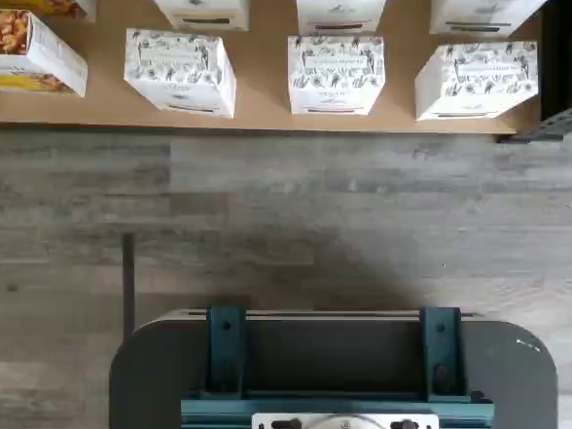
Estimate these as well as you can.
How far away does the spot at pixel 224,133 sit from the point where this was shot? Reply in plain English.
It's about 101cm away.

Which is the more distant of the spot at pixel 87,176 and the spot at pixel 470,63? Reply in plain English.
The spot at pixel 87,176 is further.

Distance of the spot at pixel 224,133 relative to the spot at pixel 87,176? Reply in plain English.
approx 25cm

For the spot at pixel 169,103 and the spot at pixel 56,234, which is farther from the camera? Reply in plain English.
The spot at pixel 56,234 is further.

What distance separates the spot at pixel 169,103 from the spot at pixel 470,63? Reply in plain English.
Best guess: 43cm.

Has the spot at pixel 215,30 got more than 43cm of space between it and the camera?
yep

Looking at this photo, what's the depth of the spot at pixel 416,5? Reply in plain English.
Maybe 92cm.

